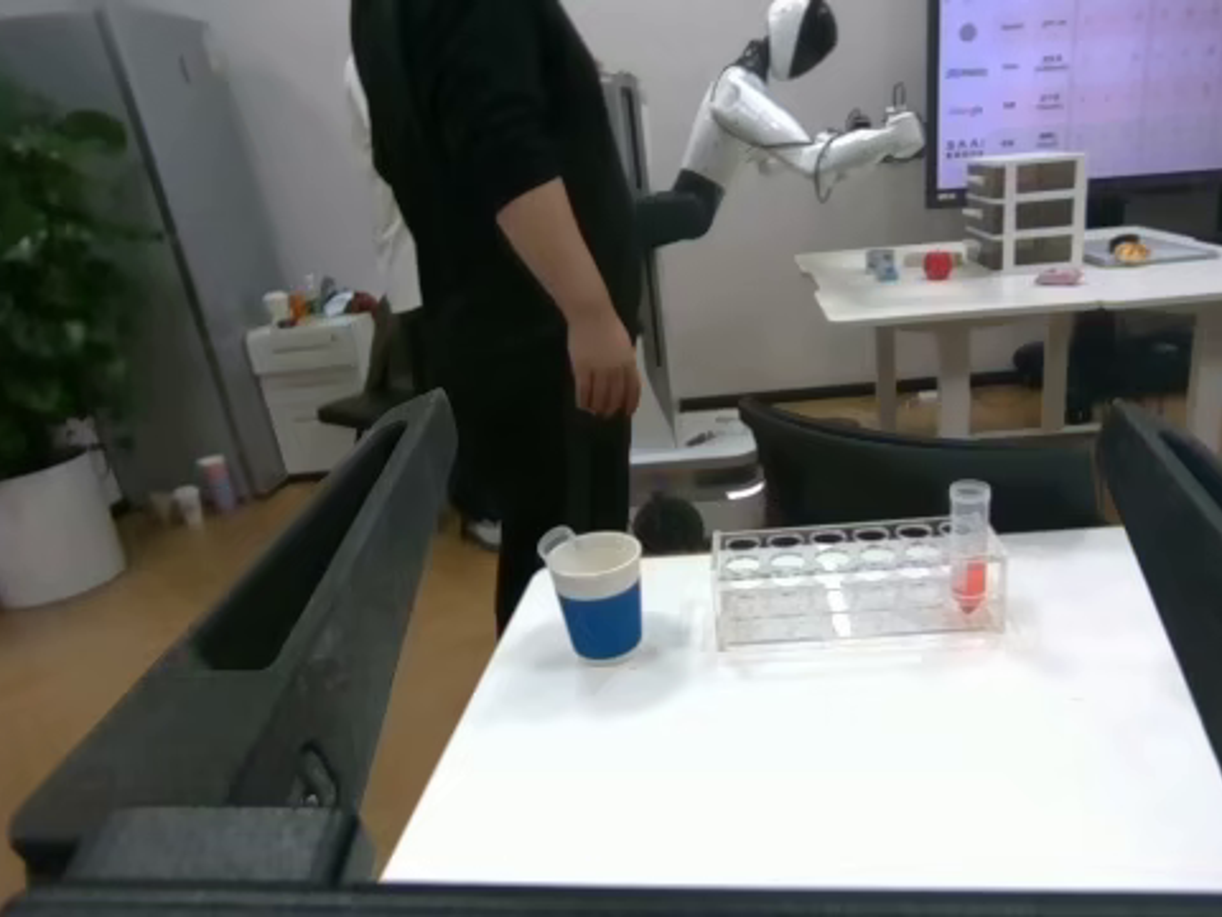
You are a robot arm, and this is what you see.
Q1. How wide does the hand have to open to take the blue cup at [596, 559]? Roughly is fine. Reply in plain English.
A1. I'd put it at 64 millimeters.

Q2. What is the true length of the blue cup at [596, 559], not its size in pixels? Roughly is fine. Reply in plain English.
A2. It's about 103 millimeters long.

